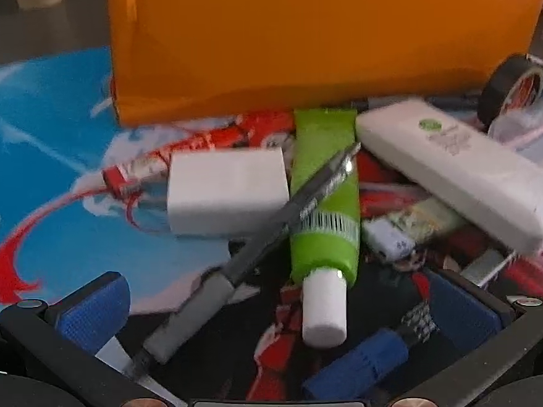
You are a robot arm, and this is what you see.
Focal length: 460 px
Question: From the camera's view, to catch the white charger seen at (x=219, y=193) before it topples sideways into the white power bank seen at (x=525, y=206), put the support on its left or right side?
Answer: right

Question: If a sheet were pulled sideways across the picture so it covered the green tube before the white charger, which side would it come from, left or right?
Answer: right

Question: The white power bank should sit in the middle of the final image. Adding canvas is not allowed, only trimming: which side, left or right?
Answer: left

